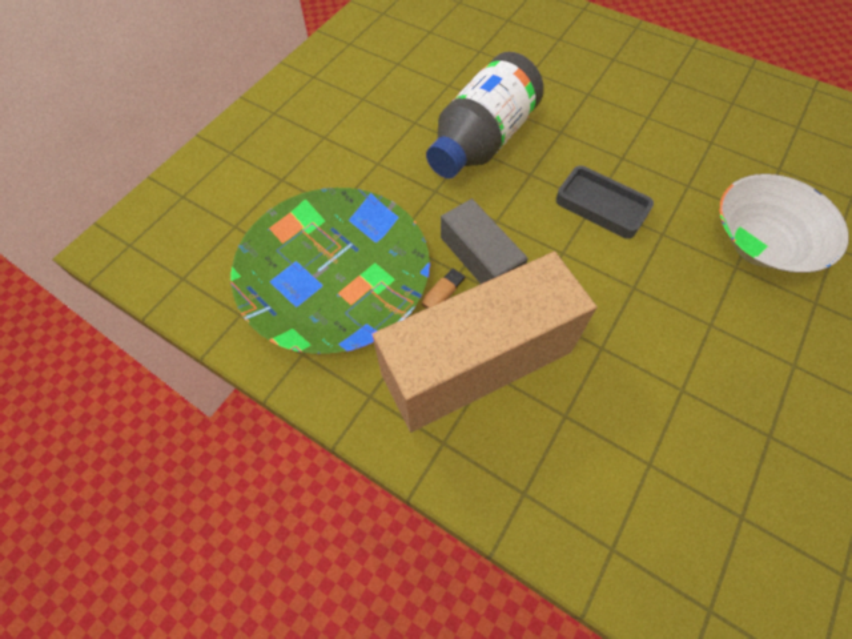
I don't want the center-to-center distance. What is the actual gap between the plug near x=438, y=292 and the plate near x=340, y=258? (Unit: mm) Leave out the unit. 7
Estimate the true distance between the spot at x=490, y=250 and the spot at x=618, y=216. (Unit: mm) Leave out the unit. 121
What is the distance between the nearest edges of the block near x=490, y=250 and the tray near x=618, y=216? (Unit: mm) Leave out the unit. 69
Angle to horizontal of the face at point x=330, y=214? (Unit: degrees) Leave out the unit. 21
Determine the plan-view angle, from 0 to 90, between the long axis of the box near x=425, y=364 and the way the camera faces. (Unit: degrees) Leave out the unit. 64
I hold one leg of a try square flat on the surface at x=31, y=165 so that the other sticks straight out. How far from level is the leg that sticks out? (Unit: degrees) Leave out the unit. 0
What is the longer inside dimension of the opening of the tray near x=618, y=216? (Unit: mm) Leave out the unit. 62
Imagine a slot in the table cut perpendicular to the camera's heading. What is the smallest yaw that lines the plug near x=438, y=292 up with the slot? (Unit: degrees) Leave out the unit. 51
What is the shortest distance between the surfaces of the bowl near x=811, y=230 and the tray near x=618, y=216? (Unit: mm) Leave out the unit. 46
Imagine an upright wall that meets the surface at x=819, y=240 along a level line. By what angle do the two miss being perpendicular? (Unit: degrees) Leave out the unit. 51
